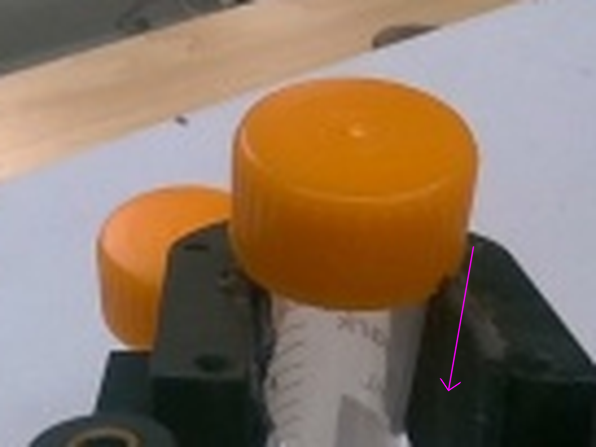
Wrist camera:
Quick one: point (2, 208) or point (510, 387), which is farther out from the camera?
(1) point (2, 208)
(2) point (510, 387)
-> 1
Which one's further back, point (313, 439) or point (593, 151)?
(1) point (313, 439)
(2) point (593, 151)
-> 2
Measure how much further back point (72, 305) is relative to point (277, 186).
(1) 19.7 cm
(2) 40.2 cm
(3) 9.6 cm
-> 1
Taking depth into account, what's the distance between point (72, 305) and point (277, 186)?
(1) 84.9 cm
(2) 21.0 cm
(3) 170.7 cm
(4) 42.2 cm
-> 2
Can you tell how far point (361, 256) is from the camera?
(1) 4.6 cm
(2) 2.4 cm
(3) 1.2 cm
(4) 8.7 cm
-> 4
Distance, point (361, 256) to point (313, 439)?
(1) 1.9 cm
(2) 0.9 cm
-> 1
